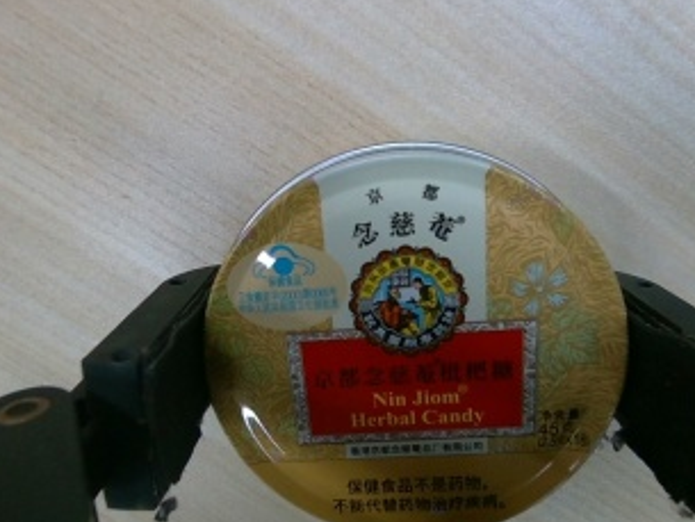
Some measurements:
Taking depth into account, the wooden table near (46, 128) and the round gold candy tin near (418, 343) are 8.5 centimetres apart.
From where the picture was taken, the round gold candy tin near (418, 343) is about 6.9 centimetres away.
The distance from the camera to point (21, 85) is 9.7 centimetres.
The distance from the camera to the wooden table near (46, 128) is 9.9 centimetres.
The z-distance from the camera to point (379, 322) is 6.9 centimetres.
